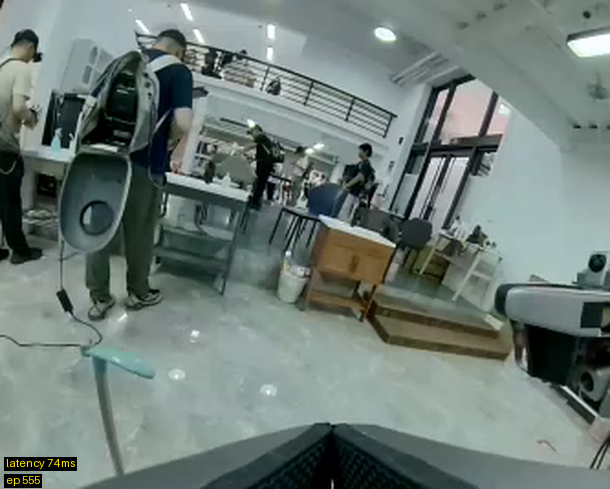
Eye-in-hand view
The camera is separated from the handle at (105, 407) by 0.34 metres.
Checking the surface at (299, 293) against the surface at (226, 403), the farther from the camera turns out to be the surface at (299, 293).
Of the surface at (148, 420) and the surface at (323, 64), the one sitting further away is the surface at (323, 64).
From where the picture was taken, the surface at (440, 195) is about 5.16 metres away.
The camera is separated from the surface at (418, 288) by 3.19 metres.
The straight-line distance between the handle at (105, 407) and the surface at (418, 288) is 3.34 metres.
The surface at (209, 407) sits 1.01 metres from the camera.
